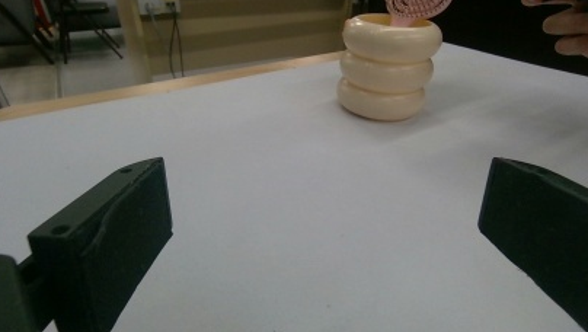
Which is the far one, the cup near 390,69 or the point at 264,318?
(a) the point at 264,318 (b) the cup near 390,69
(b)
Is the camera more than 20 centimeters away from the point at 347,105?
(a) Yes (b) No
(a)
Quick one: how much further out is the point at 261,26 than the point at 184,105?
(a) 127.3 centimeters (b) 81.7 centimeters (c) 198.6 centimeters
(a)
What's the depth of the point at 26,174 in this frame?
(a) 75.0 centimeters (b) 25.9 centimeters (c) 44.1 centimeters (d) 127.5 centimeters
(b)
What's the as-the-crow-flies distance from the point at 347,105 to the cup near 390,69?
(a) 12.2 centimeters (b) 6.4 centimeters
(b)
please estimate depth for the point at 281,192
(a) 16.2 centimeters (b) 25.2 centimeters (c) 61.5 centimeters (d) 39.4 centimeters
(b)
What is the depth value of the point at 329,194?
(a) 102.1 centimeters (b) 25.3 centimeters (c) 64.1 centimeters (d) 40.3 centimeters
(b)
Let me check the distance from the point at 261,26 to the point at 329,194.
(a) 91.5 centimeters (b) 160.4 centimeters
(b)
